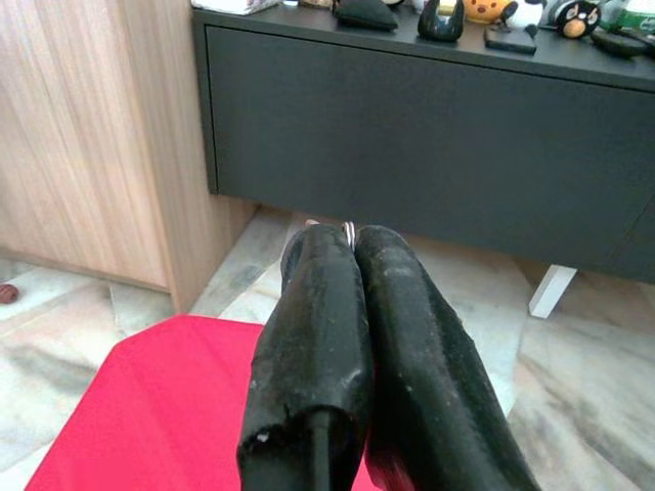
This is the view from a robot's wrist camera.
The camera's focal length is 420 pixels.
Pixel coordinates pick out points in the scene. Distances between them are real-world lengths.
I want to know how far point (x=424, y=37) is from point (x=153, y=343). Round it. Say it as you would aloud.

sixty-one centimetres

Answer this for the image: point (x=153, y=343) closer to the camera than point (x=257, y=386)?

no

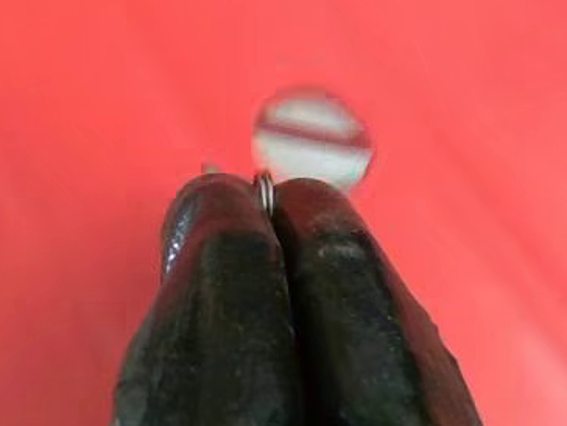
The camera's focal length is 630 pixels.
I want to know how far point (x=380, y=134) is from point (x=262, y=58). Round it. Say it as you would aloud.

four centimetres

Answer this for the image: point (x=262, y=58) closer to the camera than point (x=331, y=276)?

no

